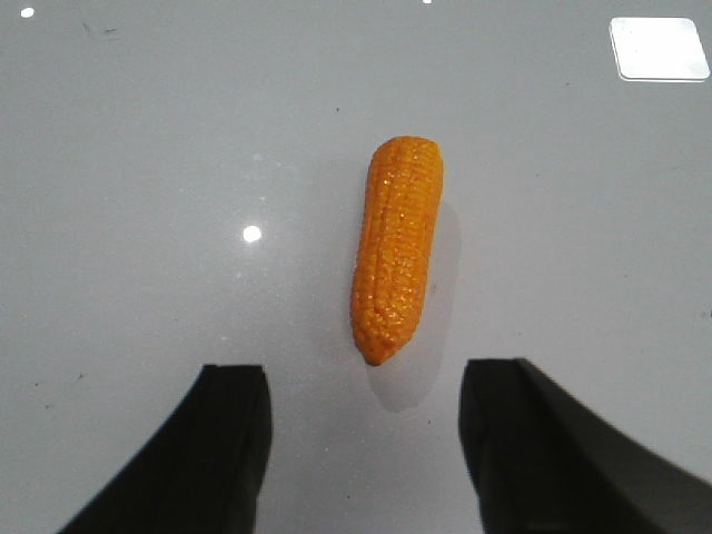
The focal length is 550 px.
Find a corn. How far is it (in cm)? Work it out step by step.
Pixel: (404, 188)
Edges: (379, 363), (411, 137)
Apparent size = sqrt((411 - 379)^2 + (363 - 137)^2) = 228 px
Physical size: about 12.8 cm
Distance = focal length * physical size / apparent size = 550 * 12.8 / 228 = 30.9 cm
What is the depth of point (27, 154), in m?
0.374
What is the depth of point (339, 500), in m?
0.263
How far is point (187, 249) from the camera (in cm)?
33.4
